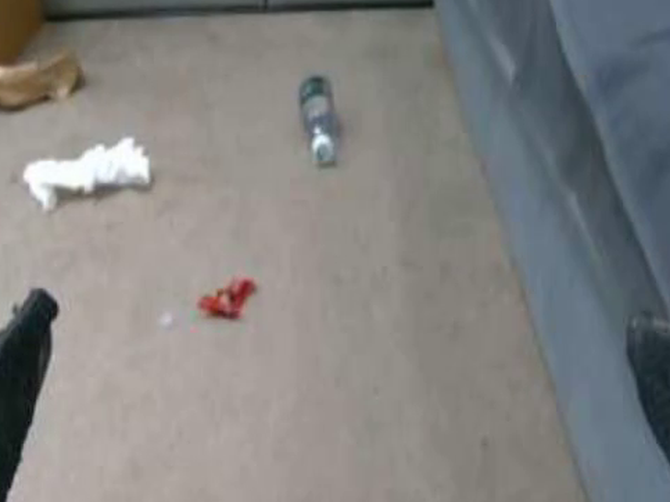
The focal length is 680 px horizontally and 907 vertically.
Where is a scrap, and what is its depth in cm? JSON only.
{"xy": [228, 298], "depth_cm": 83.6}
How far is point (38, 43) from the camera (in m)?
1.55
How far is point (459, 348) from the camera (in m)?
0.76
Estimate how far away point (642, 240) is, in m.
0.41
